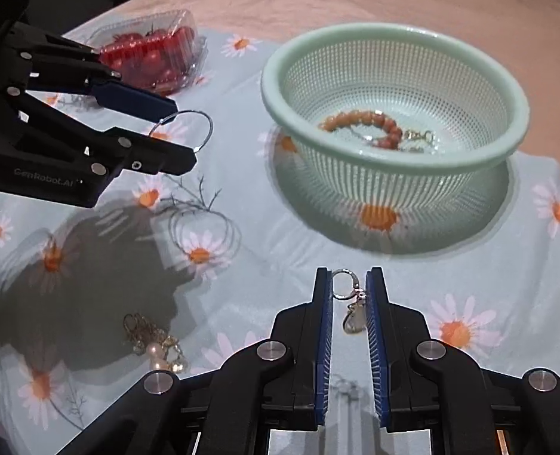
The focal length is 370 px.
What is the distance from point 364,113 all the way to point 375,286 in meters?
0.259

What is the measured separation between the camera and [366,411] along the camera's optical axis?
0.180 m

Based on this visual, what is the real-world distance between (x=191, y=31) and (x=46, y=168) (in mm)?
373

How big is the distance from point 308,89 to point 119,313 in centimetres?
24.8

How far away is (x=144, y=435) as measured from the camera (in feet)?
0.178

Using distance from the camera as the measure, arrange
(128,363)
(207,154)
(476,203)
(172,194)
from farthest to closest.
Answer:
(207,154), (172,194), (476,203), (128,363)

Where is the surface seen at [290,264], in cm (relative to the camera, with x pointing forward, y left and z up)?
(24.7, -0.7, -2.5)

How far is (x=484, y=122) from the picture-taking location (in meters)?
0.279

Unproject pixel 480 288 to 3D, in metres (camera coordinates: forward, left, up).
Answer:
(0.216, -0.131, -0.044)

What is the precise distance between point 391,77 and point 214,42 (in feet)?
0.872

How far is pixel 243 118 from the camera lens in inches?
13.52

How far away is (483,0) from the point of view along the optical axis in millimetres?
627

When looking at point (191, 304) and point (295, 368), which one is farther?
point (191, 304)

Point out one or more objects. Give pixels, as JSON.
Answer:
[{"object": "hoop", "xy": [188, 129]}, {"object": "small drop earring", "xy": [352, 309]}]

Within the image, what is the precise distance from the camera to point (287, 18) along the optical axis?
0.518 meters

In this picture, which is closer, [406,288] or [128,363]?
[128,363]

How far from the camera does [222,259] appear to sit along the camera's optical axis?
253 millimetres

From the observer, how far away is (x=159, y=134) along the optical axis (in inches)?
13.49
